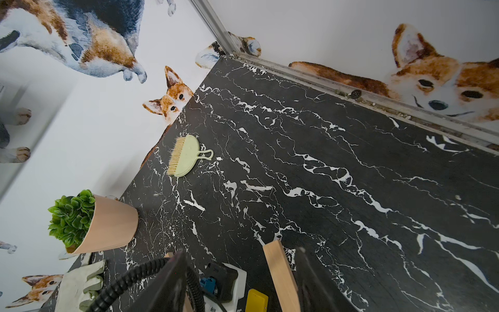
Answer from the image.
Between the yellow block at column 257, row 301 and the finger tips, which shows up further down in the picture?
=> the yellow block at column 257, row 301
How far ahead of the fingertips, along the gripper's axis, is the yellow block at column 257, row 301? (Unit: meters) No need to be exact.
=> 0.08
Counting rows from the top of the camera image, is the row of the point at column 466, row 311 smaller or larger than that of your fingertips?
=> larger
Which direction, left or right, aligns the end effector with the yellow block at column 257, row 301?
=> right
